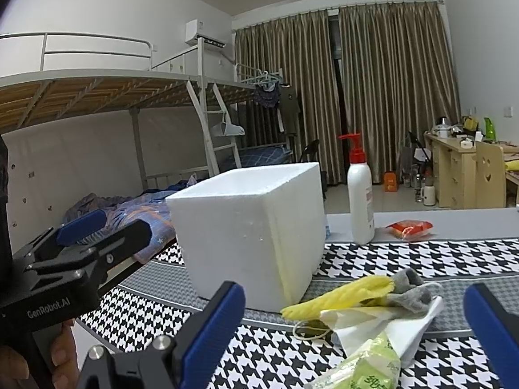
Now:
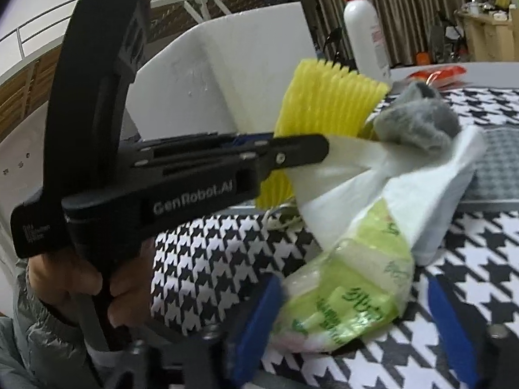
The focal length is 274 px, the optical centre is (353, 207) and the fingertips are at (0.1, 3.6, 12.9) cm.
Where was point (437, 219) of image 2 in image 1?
[414, 344]
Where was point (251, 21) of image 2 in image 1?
[293, 187]
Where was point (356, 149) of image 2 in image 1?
[369, 308]
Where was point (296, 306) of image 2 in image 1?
[338, 387]
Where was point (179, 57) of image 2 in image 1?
[242, 208]
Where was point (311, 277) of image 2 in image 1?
[345, 371]
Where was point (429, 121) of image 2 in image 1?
[419, 300]
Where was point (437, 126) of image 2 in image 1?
[422, 301]
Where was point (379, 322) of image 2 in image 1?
out of view
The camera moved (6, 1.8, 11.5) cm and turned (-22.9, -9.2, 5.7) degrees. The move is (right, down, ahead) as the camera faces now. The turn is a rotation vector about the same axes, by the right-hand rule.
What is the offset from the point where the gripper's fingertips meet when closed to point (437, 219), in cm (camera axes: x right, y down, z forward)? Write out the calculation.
Same point in image 1: (414, 344)
Lens distortion: too large to triangulate
Depth by eye ≈ 13.4 cm
Right of the camera ≈ 4.3 cm
Down from the camera ≈ 0.6 cm
From the fingertips = (right, down, depth) - fingertips = (4.3, 0.6, 13.4) - (0.1, 3.6, 12.9) = (4.2, -3.0, 0.5) cm
Between the fingers? no
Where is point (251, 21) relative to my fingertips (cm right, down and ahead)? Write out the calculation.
Same point in image 1: (293, 187)
Lens distortion: too large to triangulate
Depth by eye ≈ 18.8 cm
Right of the camera ≈ -9.1 cm
Down from the camera ≈ -16.5 cm
From the fingertips = (right, down, depth) - fingertips = (-9.1, -16.5, 18.8) - (0.1, 3.6, 12.9) = (-9.2, -20.1, 5.9) cm
Between the fingers? no
